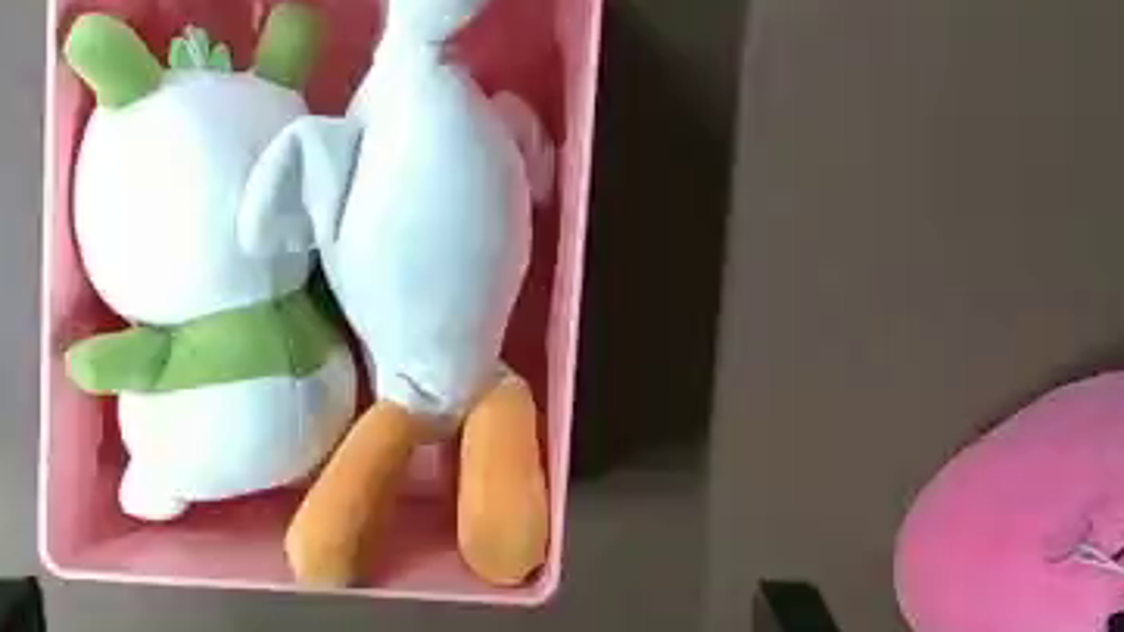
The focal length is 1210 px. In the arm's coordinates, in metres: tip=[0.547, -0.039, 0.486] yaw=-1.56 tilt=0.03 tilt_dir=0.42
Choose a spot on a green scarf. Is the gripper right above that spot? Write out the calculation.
Green scarf: at (216, 347)
Where the gripper would land: (467, 211)
Offset right in the image ≈ -0.114 m
Offset up in the image ≈ -0.059 m
Image right, in the arm's axes = (cos(yaw), sin(yaw)) = (cos(-1.56), sin(-1.56)) = (0.011, -1.000)
Image up, in the arm's axes = (-sin(yaw), cos(yaw)) = (1.000, 0.011)
Move = offset right · image right + offset up · image up = -0.114 · (0.011, -1.000) + (-0.059) · (1.000, 0.011) = (-0.060, 0.113) m
Goal = tip + move = (0.547, -0.039) + (-0.060, 0.113) = (0.487, 0.074) m
Length of the move = √((-0.060)² + 0.113²) = 0.128 m
Lined up (within 0.02 m)? 0.128 ≥ 0.02, so no
